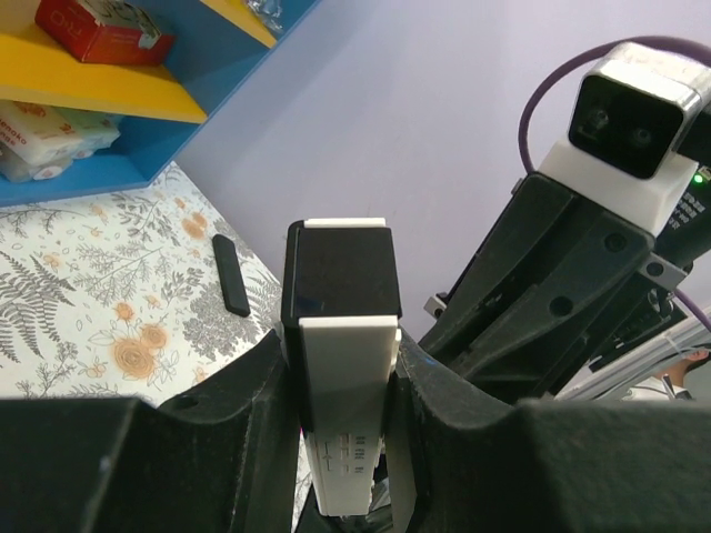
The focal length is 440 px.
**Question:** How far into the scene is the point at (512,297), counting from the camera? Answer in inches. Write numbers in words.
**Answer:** seven inches

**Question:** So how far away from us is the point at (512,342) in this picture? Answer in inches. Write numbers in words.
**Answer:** seven inches

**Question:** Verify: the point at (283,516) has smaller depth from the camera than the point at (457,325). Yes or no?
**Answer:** yes

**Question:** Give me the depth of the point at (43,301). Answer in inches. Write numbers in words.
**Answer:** fifteen inches

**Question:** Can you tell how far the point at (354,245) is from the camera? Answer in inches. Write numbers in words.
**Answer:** four inches

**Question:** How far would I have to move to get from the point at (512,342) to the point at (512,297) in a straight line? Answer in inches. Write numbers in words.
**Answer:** one inch

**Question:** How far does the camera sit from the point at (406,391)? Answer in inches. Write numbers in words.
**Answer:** three inches

